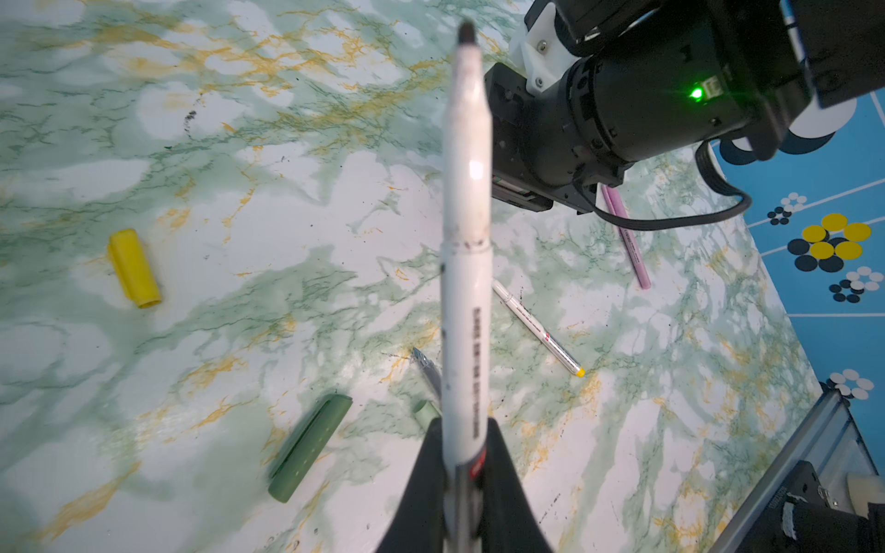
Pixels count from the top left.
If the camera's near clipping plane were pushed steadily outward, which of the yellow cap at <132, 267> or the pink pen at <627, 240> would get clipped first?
The yellow cap
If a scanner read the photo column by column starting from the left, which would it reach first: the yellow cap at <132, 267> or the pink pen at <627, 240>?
The yellow cap
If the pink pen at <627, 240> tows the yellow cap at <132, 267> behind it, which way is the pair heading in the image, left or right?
Right
